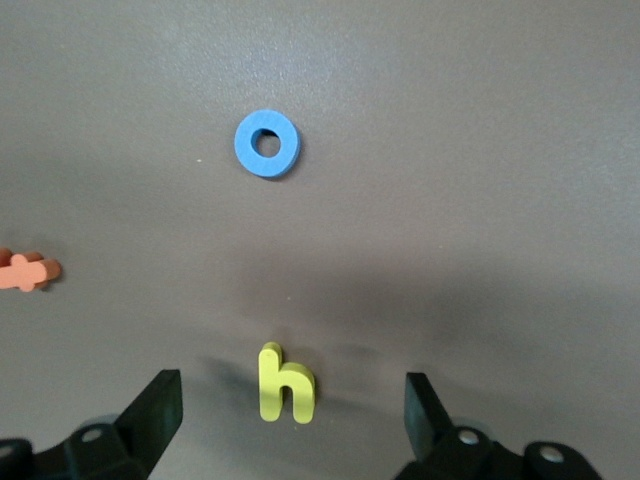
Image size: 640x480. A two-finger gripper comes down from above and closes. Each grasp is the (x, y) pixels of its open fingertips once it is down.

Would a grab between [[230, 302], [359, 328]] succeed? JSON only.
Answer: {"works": false, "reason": "misses"}

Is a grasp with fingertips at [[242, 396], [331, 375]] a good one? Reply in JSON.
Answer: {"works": true}

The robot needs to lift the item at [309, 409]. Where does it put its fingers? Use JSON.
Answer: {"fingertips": [[238, 376], [339, 381]]}

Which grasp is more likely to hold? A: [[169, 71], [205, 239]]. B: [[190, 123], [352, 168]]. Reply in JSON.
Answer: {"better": "B", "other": "misses"}

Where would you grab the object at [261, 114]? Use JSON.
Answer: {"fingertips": [[247, 199], [293, 89]]}

